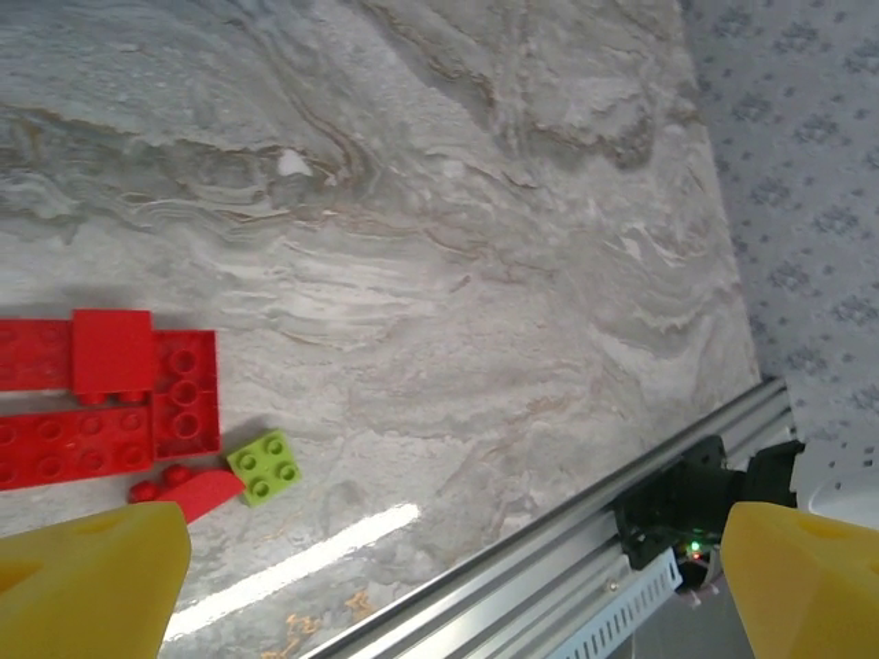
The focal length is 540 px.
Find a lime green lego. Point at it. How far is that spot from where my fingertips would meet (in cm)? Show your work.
Where the fingertips would meet: at (453, 533), depth ≈ 9.3 cm
Lime green lego: at (267, 467), depth ≈ 29.2 cm
Forward = object depth - fingertip depth = 29.2 - 9.3 = 19.9 cm
Right of the fingertips ≈ -9.9 cm
Down from the fingertips ≈ 4.0 cm
Total distance = √(forward² + right² + down²) = √(19.9² + (-9.9)² + 4.0²) = 22.6 cm
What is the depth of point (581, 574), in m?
0.459
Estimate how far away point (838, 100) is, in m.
0.631
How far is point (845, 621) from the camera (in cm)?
6.6
